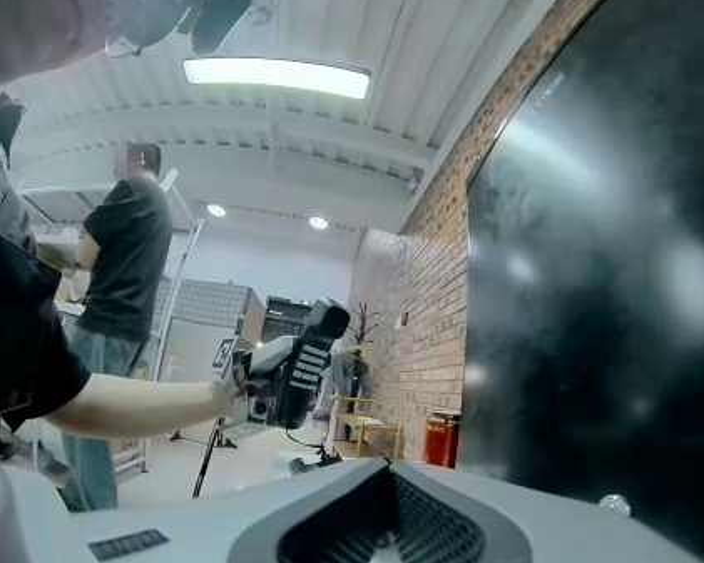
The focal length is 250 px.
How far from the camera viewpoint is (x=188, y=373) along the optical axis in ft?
8.201

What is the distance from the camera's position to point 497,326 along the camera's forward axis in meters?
0.215

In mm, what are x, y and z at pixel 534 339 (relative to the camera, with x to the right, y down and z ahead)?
(139, 40, 158)

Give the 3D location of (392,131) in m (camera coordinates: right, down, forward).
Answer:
(0.297, -1.291, 2.065)

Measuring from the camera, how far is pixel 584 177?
137mm

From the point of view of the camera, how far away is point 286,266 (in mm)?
4455

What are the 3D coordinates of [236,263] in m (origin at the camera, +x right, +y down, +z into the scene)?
(-2.007, -0.362, 4.418)

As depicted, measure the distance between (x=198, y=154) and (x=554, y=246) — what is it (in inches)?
123.93

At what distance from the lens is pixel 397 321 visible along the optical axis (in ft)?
6.294

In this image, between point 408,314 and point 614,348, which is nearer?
point 614,348

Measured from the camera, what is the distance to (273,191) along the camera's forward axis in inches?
98.91

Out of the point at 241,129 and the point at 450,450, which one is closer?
the point at 450,450

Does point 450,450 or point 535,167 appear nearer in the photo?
point 535,167

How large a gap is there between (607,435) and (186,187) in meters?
3.461

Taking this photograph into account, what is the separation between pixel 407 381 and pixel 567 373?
1419 mm

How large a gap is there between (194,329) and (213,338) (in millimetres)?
258

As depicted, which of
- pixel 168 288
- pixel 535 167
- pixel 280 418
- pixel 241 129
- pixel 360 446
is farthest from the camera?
pixel 241 129

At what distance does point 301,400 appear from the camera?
0.323 meters

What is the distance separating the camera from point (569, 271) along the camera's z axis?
0.455 feet

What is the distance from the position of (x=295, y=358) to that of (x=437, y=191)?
1.679 meters

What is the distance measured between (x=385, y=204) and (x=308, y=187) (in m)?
0.720

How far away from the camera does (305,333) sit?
0.323m

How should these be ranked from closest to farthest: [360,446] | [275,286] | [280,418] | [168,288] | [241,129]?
1. [280,418]
2. [360,446]
3. [168,288]
4. [241,129]
5. [275,286]
